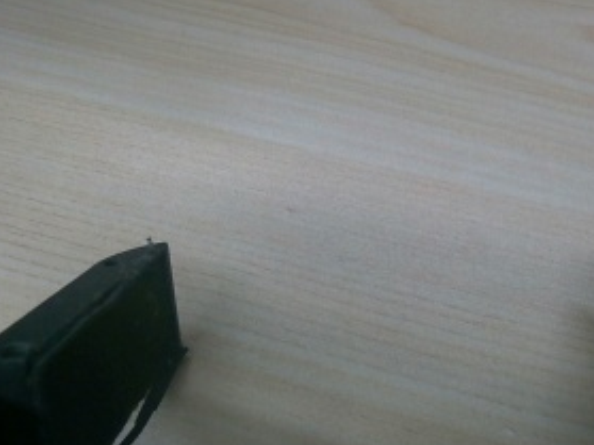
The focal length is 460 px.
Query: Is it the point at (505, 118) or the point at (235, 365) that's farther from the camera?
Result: The point at (505, 118)
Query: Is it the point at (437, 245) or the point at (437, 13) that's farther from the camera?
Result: The point at (437, 13)
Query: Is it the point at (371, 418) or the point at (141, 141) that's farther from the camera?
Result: The point at (141, 141)
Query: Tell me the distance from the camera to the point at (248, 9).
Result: Roughly 14.9 cm
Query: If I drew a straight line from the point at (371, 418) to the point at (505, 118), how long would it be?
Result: Roughly 8.4 cm
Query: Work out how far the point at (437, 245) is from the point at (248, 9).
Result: Roughly 9.8 cm
